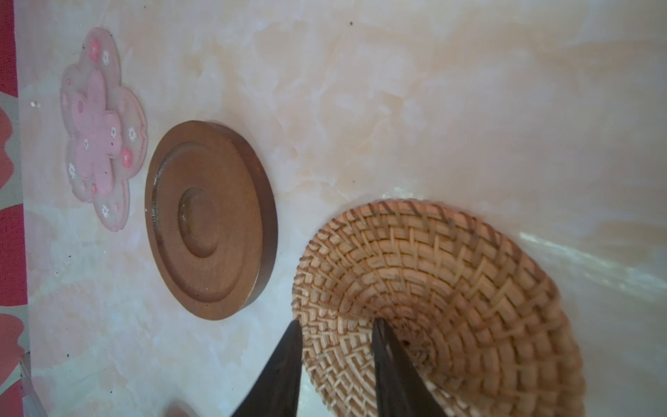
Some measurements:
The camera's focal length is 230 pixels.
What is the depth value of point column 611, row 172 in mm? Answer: 65 mm, roughly.
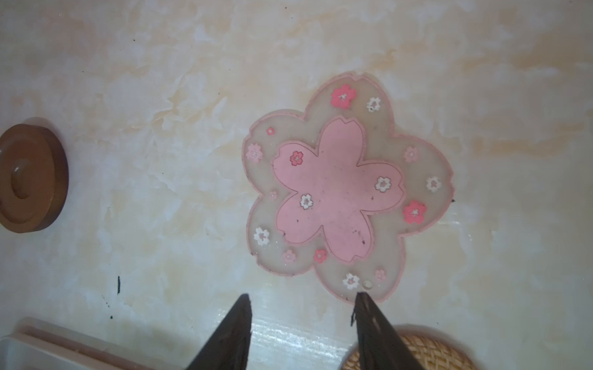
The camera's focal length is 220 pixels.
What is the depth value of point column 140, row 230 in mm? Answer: 214 mm, roughly.
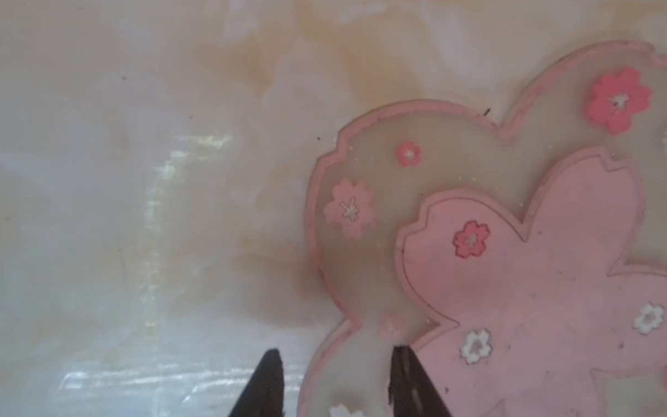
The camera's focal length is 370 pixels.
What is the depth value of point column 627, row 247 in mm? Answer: 116 mm, roughly.
